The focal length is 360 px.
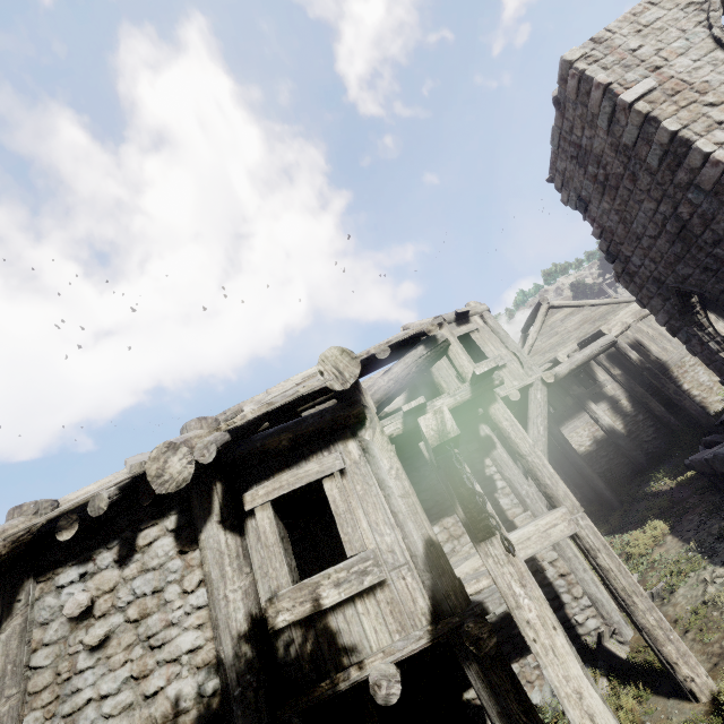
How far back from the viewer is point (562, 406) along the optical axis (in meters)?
16.8

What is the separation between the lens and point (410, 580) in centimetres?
399

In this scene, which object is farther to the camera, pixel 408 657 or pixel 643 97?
pixel 643 97

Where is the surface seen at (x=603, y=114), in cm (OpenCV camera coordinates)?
(605, -619, 907)

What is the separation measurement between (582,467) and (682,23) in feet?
42.9

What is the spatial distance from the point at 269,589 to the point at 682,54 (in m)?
13.3

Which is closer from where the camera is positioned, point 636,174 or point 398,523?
point 398,523

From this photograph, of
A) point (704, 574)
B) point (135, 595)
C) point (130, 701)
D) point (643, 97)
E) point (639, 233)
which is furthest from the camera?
point (639, 233)

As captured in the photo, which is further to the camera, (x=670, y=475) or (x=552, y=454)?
(x=552, y=454)

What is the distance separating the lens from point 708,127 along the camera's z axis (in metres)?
7.51

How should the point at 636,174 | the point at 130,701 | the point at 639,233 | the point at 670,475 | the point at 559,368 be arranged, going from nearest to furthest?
the point at 130,701 < the point at 636,174 < the point at 639,233 < the point at 670,475 < the point at 559,368

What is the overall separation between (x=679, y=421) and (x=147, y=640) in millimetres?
19796

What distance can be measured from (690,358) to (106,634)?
2203cm

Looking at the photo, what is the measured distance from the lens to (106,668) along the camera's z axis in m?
3.93

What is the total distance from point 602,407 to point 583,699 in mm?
16842

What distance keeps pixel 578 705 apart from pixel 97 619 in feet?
16.0

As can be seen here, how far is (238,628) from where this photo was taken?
12.5 feet

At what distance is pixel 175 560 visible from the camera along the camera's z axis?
4.35m

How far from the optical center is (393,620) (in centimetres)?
385

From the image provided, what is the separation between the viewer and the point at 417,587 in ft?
13.0

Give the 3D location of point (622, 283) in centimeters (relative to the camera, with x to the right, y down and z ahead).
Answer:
(907, -273, 1259)

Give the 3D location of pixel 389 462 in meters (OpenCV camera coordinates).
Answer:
(0.35, 1.26, 4.55)

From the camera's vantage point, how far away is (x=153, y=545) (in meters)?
4.47
